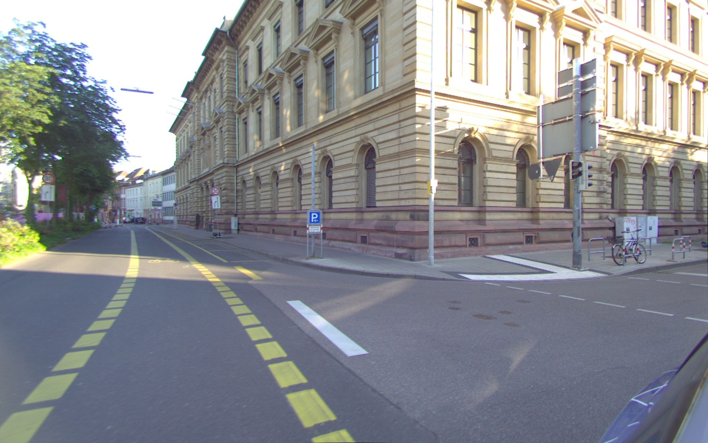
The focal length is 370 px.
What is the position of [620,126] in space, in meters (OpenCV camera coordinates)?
(13.42, -4.32, 18.11)

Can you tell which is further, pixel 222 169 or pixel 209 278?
pixel 222 169

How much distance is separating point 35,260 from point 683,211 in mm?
32014

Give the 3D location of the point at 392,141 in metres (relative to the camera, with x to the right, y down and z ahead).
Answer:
(1.62, -2.70, 13.54)

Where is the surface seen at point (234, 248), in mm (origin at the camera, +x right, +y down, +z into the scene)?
(-5935, 1565, 18963)

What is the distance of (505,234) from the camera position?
554 inches

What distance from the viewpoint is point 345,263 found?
1178 cm

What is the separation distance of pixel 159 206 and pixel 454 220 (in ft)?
247

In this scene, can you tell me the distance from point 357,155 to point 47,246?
46.2 feet

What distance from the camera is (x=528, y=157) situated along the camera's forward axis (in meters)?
15.7

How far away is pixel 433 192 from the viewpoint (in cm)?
1142

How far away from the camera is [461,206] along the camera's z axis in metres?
13.2

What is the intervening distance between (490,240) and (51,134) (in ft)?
63.8

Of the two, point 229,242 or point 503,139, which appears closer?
point 503,139

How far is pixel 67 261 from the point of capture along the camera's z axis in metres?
12.3

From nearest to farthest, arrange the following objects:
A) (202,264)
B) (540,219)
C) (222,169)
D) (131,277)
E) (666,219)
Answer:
(131,277) → (202,264) → (540,219) → (666,219) → (222,169)

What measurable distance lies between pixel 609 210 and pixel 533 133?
6.34m

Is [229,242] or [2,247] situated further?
[229,242]

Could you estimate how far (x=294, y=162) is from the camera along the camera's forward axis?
2078 cm

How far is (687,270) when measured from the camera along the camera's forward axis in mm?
10931

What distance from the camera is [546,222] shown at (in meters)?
15.1

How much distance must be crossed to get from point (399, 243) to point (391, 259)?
0.88 m

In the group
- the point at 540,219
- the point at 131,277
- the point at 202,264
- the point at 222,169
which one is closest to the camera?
the point at 131,277
